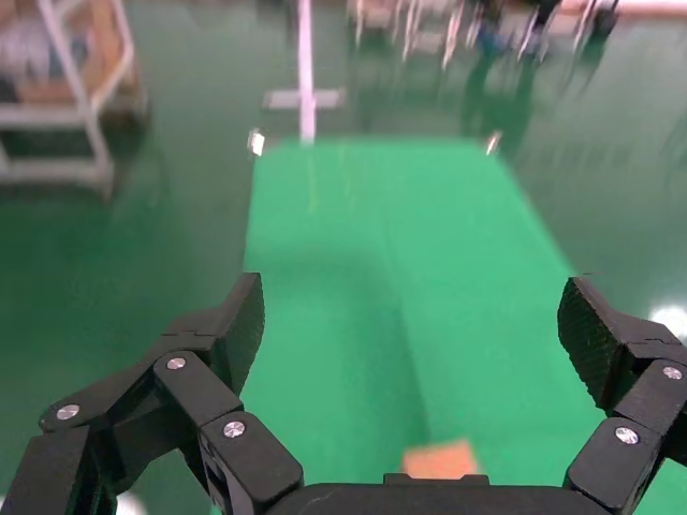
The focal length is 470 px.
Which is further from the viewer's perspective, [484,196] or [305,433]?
[484,196]

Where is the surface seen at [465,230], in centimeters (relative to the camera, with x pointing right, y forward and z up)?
(22.2, 83.4, 5.0)

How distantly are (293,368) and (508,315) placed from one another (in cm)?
32.6

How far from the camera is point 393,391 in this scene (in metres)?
0.616

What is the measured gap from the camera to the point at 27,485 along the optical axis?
0.247 ft

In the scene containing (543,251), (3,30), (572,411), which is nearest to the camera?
(572,411)

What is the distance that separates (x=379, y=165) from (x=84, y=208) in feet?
2.988

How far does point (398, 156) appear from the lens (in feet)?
3.349

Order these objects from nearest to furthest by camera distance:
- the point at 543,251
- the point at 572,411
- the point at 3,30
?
the point at 572,411
the point at 543,251
the point at 3,30

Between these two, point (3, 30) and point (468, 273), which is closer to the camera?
point (468, 273)

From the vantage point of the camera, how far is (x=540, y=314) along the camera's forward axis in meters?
0.687

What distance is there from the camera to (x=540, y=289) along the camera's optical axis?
72.5 centimetres

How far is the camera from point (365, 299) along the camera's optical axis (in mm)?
732

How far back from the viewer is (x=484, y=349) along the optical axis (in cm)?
65.0

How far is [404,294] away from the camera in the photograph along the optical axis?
0.734 m

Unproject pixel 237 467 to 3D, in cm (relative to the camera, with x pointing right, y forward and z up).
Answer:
(-1.7, 7.6, -3.4)

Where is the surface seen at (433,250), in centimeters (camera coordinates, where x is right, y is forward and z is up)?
(15.6, 80.3, 1.2)

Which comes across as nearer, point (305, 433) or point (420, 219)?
point (305, 433)

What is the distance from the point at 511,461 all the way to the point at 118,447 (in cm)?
54.1

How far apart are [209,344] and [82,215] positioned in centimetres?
145.5

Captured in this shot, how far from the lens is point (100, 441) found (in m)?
0.091

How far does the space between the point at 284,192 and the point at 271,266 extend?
209mm
